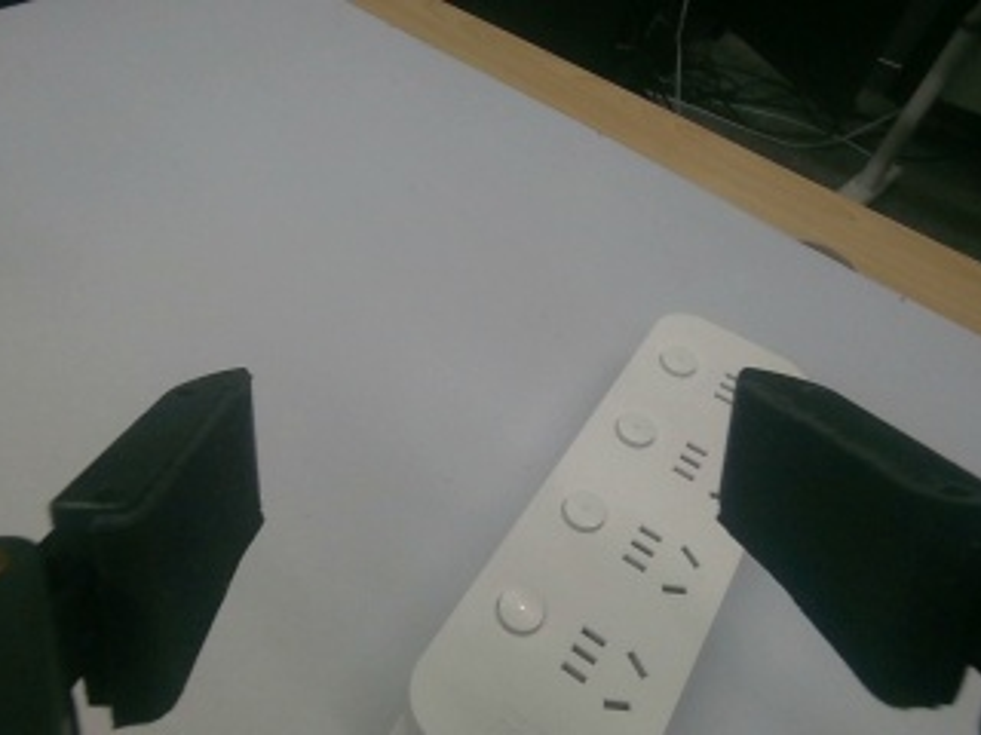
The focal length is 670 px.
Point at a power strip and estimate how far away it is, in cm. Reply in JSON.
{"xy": [562, 650], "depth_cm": 19.6}
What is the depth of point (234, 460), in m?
0.086
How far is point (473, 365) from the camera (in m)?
0.305
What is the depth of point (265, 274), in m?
0.333
